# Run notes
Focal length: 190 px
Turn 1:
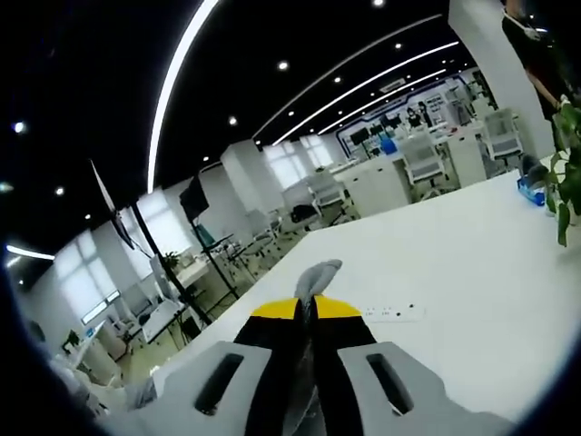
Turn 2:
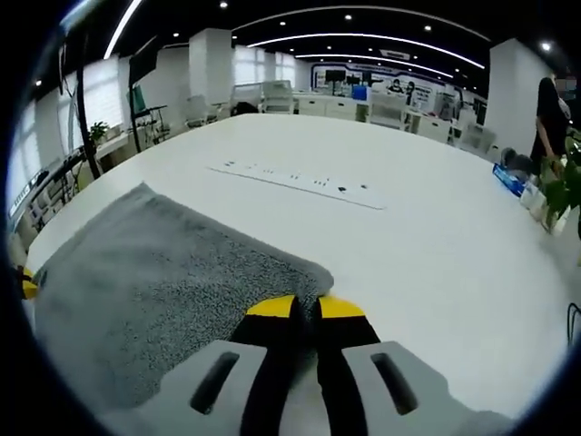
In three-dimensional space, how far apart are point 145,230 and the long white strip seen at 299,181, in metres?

~0.21 m

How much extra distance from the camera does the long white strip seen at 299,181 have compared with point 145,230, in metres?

~0.10 m

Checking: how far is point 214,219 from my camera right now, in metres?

~0.18 m

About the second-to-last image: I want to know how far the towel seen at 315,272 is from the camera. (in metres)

~0.14 m

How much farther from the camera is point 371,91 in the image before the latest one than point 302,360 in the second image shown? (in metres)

4.66 m

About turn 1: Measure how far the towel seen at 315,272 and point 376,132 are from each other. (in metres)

~5.89 m

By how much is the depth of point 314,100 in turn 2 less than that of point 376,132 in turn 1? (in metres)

2.75 m

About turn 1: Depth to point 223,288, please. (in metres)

~3.03 m

